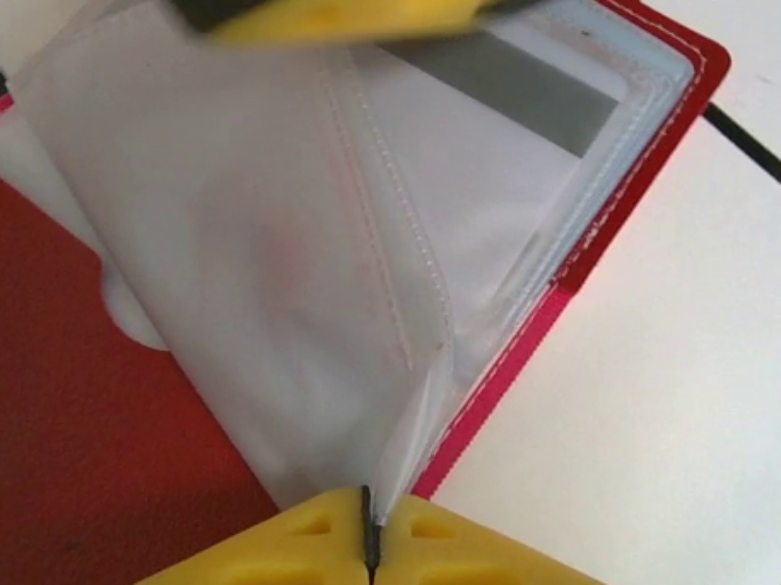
Q1. Check whether the red card holder seen at (x=26, y=459) lies right of the TCP.
A1. no

Q2. I want to know how far the grey strip seen at (x=493, y=72) is from the camera.
A2. Maybe 126 mm.

Q3. Shift needed to aim at the grey strip seen at (x=493, y=72), excluding any forward motion?
A3. 23 mm to the right and 51 mm up to line up with the grey strip seen at (x=493, y=72).

